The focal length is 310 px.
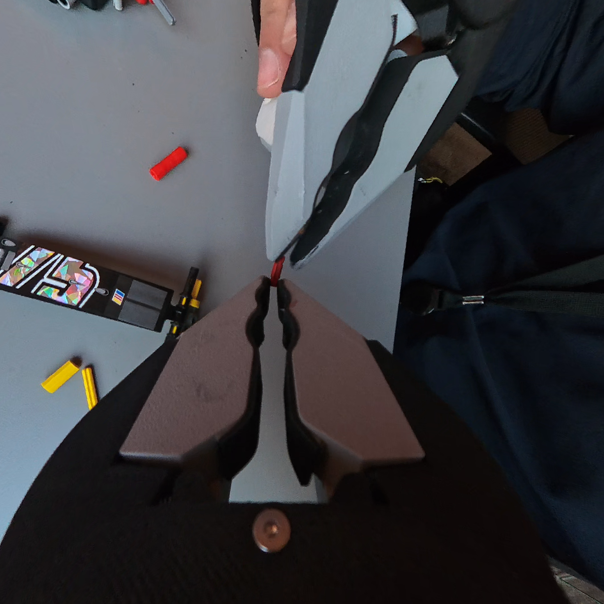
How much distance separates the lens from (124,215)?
6.82 inches

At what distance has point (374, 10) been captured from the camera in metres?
0.109

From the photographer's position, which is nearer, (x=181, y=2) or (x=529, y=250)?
(x=181, y=2)

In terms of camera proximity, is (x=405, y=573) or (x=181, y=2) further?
(x=181, y=2)

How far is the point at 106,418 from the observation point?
0.067 m

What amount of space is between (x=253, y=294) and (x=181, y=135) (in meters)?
0.140

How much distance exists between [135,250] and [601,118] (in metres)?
0.399

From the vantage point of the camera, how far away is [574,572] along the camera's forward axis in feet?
0.799

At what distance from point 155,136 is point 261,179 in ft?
0.229

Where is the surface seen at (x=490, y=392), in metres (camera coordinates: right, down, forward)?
(0.142, 0.070, 0.254)

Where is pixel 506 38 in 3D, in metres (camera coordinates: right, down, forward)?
(0.163, -0.213, 0.278)

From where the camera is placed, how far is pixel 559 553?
0.237m

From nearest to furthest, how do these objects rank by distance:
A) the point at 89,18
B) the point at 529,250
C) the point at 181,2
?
the point at 89,18 → the point at 181,2 → the point at 529,250

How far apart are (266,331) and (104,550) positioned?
0.544ft

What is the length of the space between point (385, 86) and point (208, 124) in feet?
0.400

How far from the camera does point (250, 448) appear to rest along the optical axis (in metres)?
0.074

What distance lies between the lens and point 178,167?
190 mm

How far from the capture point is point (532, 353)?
9.61 inches

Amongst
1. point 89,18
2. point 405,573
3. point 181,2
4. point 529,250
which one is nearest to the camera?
point 405,573

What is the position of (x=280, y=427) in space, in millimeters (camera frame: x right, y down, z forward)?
(-16, 84, 207)

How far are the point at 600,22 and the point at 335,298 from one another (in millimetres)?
314

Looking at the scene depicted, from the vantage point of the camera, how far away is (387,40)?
0.381 feet
